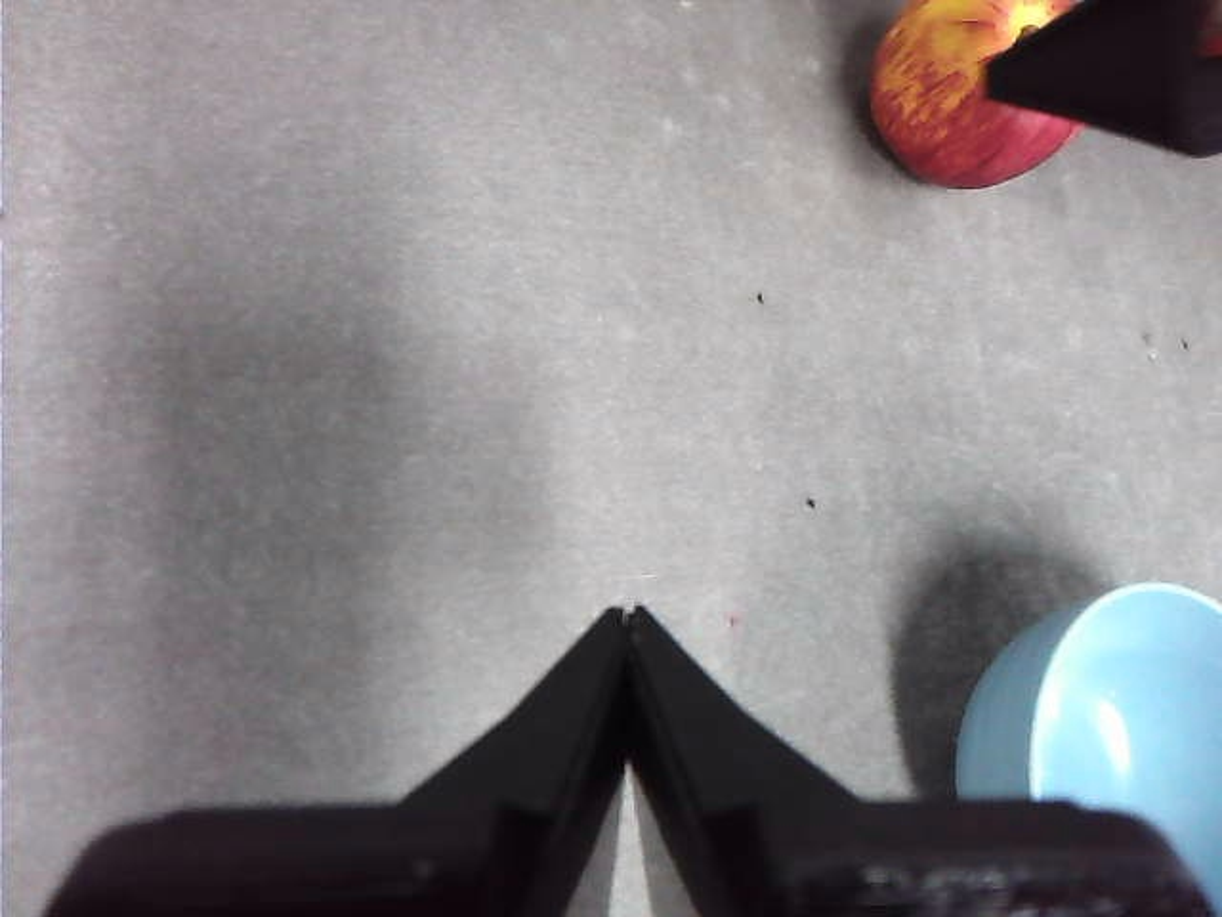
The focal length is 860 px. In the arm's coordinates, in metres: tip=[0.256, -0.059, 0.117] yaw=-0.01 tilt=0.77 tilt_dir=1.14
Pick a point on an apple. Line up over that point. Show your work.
Apple: pixel (957, 138)
Where the gripper would land: (475, 688)
Gap right in the picture ≈ 0.151 m
Gap up in the picture ≈ 0.188 m
Picture right, in the arm's axes = (cos(yaw), sin(yaw)) = (cos(-0.01), sin(-0.01)) = (1.000, -0.010)
Picture up, in the arm's axes = (-sin(yaw), cos(yaw)) = (0.010, 1.000)
Move = gap right × picture right + gap up × picture up = 0.151 × (1.000, -0.010) + 0.188 × (0.010, 1.000) = (0.153, 0.186) m
New position = tip + move = (0.256, -0.059) + (0.153, 0.186) = (0.409, 0.127) m
Length of the move = √(0.153² + 0.186²) = 0.241 m
Lined up to begin with (within 0.02 m)? 0.241 ≥ 0.02, so no
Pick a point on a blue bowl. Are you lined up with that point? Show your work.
Blue bowl: pixel (1096, 711)
Where the gripper would land: (475, 688)
Gap right in the picture ≈ 0.222 m
Gap up in the picture ≈ -0.002 m
Picture right, in the arm's axes = (cos(yaw), sin(yaw)) = (cos(-0.01), sin(-0.01)) = (1.000, -0.010)
Picture up, in the arm's axes = (-sin(yaw), cos(yaw)) = (0.010, 1.000)
Move = gap right × picture right + gap up × picture up = 0.222 × (1.000, -0.010) + (-0.002) × (0.010, 1.000) = (0.222, -0.004) m
New position = tip + move = (0.256, -0.059) + (0.222, -0.004) = (0.478, -0.063) m
Length of the move = √(0.222² + (-0.004)²) = 0.222 m
Lined up (within 0.02 m)? 0.222 ≥ 0.02, so no
